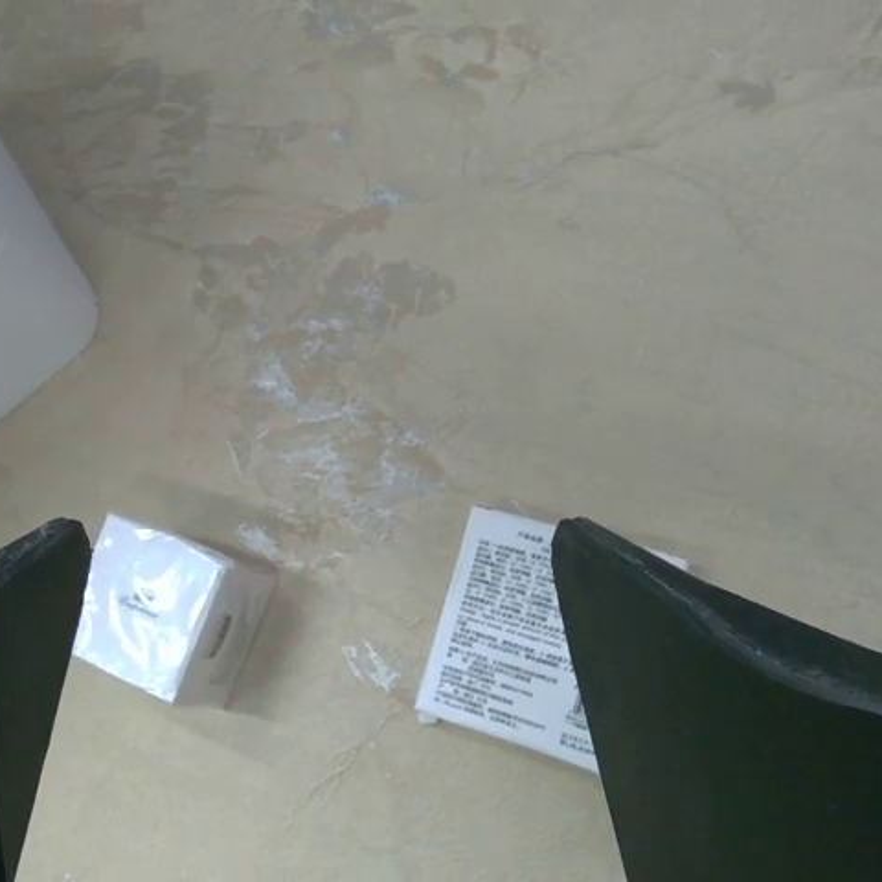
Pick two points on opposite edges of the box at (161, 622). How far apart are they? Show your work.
Physical span ≈ 5.4 cm
Edge pixels: (138, 685), (193, 542)
Span in pixels = sqrt((193 - 138)^2 + (685 - 542)^2) = 153 px
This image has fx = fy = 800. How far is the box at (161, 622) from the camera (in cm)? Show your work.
Distance from the camera = focal length * physical span / span in pixels = 800 * 5.4 / 153 = 28.2 cm
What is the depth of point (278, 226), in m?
0.384
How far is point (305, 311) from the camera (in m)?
0.365
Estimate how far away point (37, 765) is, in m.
0.124
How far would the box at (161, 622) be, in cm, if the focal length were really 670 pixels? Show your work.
Distance from the camera = focal length * physical span / span in pixels = 670 * 5.4 / 153 = 23.6 cm
